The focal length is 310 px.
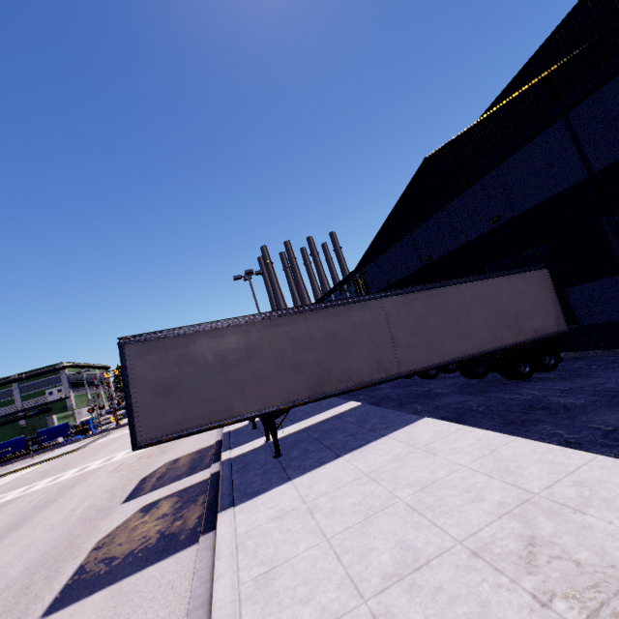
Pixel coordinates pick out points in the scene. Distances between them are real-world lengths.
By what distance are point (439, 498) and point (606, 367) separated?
991cm

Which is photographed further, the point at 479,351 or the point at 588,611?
the point at 479,351

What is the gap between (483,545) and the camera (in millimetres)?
3381

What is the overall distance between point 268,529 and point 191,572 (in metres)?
1.44

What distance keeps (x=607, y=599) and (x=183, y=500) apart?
8753 millimetres

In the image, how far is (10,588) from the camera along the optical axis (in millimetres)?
6508

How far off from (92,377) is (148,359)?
83825 mm

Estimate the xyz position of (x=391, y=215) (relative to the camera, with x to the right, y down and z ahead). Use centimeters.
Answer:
(551, -636, 2088)

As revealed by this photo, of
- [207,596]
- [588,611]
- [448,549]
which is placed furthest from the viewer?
[207,596]

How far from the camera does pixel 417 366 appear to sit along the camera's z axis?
1004cm

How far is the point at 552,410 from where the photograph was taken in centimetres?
767

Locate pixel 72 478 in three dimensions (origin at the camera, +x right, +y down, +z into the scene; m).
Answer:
(-13.16, 9.36, 17.16)

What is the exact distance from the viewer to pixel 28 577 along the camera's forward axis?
673cm

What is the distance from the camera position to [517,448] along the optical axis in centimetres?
512

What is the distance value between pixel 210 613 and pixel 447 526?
10.5 feet

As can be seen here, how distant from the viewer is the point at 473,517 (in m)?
3.85

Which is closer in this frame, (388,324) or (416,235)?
(388,324)

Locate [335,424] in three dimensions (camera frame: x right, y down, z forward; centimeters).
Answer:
(83, 373, 1008)

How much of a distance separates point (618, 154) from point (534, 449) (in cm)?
1042

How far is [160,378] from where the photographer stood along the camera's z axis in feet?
26.5

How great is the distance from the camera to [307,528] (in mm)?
4758

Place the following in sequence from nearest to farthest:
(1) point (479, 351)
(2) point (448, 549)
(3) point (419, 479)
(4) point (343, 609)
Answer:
(4) point (343, 609), (2) point (448, 549), (3) point (419, 479), (1) point (479, 351)

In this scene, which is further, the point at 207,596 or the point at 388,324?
the point at 388,324
